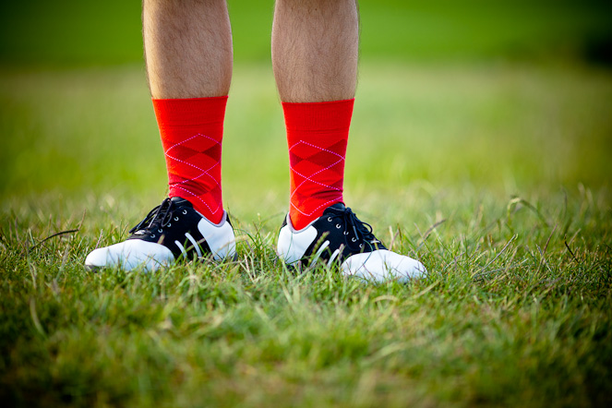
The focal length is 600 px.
What's the distance to the red sock at pixel (316, 156) from the camera position (inches)?
40.4 in
What's the z-distance of the black and white shoe at pixel (168, 239) from the camera (inches)?
38.8 in
Could you tell me how far apart the black and white shoe at pixel (168, 239) and the shoe toe cap at pixel (130, 256) really are (inches)?
2.7 in
What's the distance to the shoelace at pixel (357, 226) from the camera position (inches)?
40.3 in
How far from the camera would you say the shoe toe cap at pixel (130, 256) is (inches)?
37.1 in
Find the distance between the surface at (202, 82) and the camera. Use inches.
40.1 in
Depth estimate for the surface at (294, 52), please. Use inches.
39.7 in
